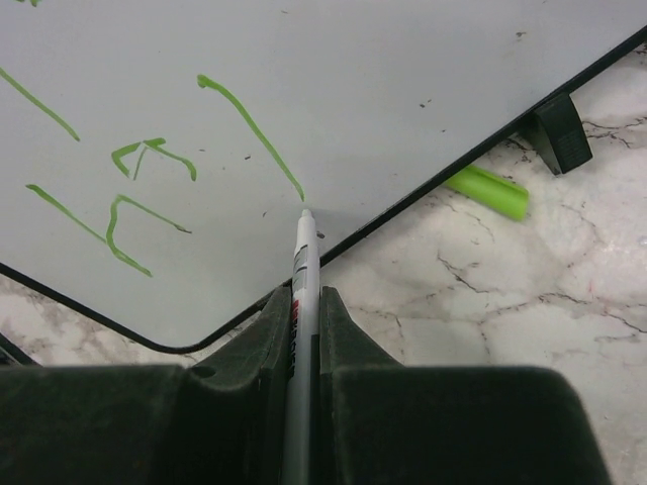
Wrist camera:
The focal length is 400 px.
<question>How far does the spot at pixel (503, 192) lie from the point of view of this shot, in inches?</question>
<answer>7.2</answer>
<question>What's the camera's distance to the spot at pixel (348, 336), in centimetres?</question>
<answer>9.7</answer>
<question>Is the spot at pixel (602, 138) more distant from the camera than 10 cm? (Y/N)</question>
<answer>Y.</answer>
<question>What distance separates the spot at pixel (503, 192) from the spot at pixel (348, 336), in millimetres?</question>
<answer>125</answer>
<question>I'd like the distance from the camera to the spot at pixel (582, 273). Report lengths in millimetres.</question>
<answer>175</answer>
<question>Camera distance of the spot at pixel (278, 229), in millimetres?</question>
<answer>191</answer>
